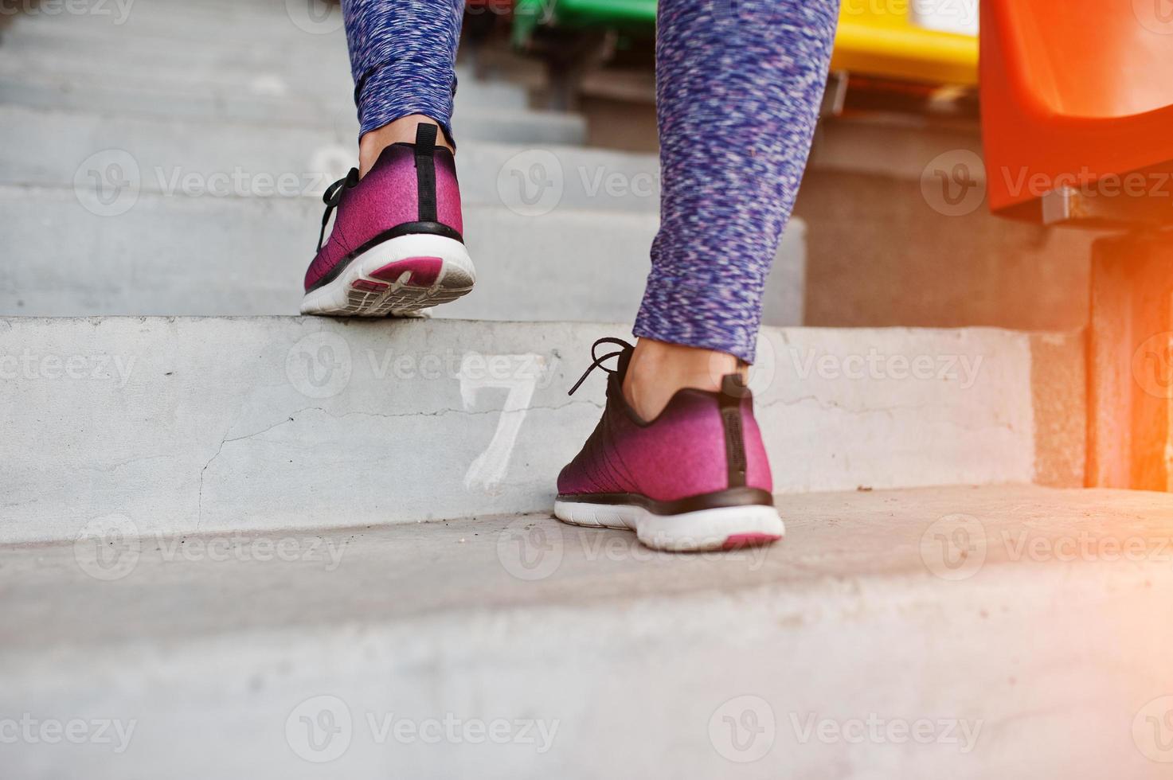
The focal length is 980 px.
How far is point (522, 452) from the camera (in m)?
0.853
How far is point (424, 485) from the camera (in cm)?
81.9
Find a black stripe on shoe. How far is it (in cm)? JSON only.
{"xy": [426, 170], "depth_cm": 73.1}
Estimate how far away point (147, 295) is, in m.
0.960
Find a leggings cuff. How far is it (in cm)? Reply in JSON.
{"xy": [701, 316], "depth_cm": 60.4}
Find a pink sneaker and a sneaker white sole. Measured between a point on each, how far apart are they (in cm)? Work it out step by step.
Pink sneaker: pixel (674, 468), depth ~ 64.3 cm
Sneaker white sole: pixel (681, 525), depth ~ 63.5 cm
Gap in the image plane ~ 3.7 cm
Depth gap = 64.3 - 63.5 = 0.8 cm
Distance = sqrt(gap in the image plane**2 + depth gap**2) = sqrt(3.7**2 + 0.8**2) = 3.8 cm
